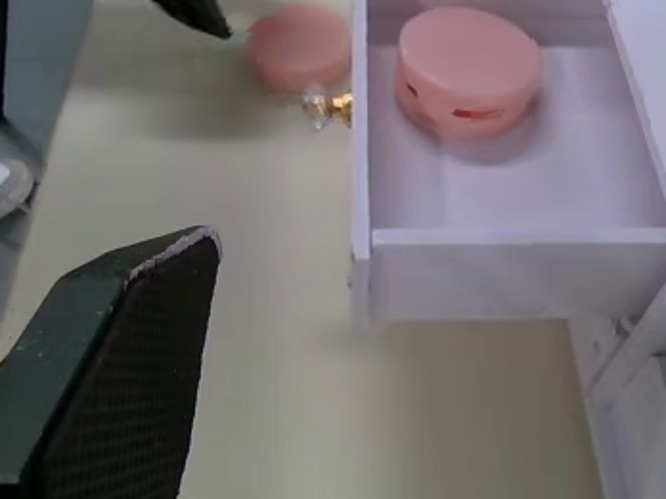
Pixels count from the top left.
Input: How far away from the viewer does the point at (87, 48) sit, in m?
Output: Approximately 0.401 m.
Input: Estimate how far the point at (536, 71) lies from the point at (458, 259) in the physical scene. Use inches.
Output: ~3.8 in
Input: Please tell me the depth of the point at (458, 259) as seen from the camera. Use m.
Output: It's about 0.205 m away.
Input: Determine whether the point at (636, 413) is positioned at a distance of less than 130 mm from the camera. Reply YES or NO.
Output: NO.
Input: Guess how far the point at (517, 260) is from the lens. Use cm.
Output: Estimated at 20.5 cm.
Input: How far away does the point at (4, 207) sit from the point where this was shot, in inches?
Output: Looks like 44.9 in.
